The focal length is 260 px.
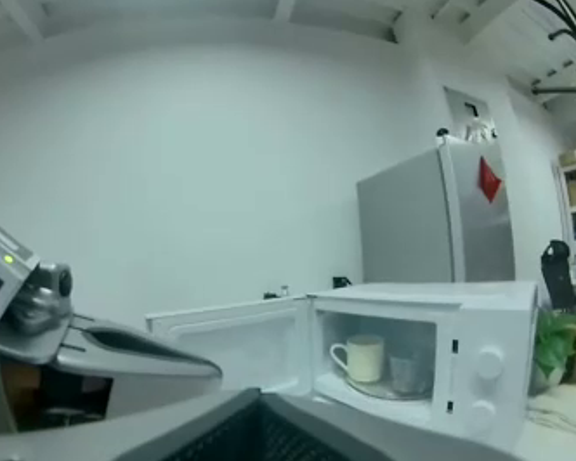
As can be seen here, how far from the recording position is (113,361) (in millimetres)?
106

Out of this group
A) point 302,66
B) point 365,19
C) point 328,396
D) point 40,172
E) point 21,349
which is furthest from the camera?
point 365,19

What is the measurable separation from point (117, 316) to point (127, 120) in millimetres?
1010

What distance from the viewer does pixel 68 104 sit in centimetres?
110.9

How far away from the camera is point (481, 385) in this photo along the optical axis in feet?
0.911

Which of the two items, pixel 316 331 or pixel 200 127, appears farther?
pixel 200 127

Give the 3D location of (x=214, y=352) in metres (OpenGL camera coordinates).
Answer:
(-0.138, -0.233, -0.452)

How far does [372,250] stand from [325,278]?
269mm

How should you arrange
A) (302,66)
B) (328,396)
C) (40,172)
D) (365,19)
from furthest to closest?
1. (365,19)
2. (302,66)
3. (40,172)
4. (328,396)

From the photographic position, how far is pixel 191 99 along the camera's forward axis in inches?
50.71

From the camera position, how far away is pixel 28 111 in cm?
103.6

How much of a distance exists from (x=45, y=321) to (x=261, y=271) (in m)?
1.154

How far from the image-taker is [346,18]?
167.1cm

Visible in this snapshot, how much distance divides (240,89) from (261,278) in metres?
1.041

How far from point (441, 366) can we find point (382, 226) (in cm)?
88.6

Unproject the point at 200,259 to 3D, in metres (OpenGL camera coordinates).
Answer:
(-0.410, -0.132, -1.174)

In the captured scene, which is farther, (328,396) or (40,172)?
(40,172)

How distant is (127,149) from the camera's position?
1.163 meters

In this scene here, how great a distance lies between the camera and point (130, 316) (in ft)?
3.437

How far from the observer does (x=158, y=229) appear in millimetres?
1145

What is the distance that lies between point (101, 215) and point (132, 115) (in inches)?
22.21

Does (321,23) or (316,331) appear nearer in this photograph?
(316,331)

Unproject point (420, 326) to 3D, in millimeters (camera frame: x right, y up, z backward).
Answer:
(329, -229, -588)
